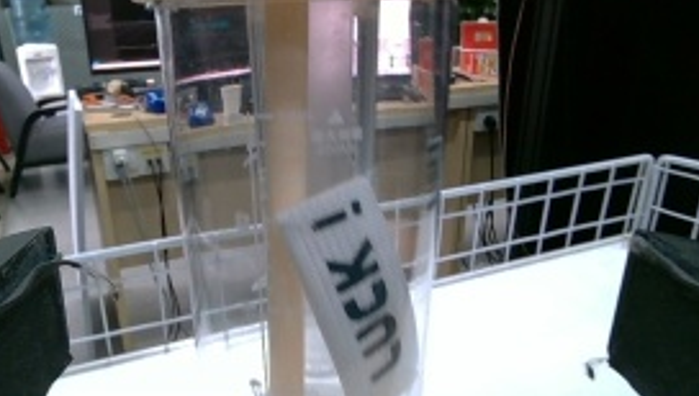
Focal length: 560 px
| distant one of the white slip, the point at (x=481, y=150) | point at (x=481, y=150) |
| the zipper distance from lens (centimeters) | no zipper visible |
